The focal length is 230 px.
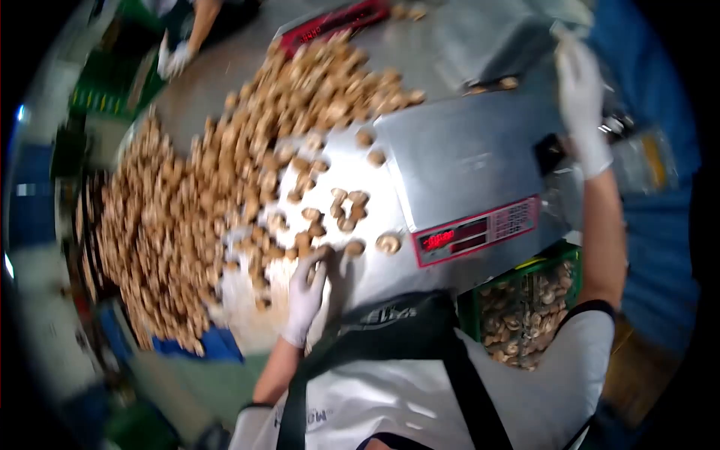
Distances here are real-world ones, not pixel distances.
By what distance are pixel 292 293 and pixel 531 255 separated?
551 millimetres

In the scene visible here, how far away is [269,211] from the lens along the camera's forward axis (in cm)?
53.9

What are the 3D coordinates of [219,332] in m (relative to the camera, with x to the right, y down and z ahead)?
(-0.441, 0.344, 0.589)

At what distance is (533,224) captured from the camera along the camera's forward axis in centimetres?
40.3

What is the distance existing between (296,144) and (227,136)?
178 mm

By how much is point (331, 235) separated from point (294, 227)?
0.099m

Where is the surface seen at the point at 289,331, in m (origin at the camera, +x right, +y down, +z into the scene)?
(-0.119, 0.188, 0.368)

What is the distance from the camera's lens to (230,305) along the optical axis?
0.581 metres

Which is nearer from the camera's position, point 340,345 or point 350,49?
point 340,345

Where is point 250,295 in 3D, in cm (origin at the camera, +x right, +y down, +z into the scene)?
(-29.2, 19.3, 56.6)

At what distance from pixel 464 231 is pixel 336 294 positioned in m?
0.325

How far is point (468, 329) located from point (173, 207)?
0.870m

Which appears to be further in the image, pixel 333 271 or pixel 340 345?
pixel 333 271

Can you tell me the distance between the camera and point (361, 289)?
520mm

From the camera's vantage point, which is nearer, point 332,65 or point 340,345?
point 340,345

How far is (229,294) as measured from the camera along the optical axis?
580 millimetres

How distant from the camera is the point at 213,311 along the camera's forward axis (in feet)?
1.926

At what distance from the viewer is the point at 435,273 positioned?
49.8 centimetres

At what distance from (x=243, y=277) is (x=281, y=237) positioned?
173mm

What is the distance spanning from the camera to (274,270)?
55.3 cm

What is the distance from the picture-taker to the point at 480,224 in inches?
16.13
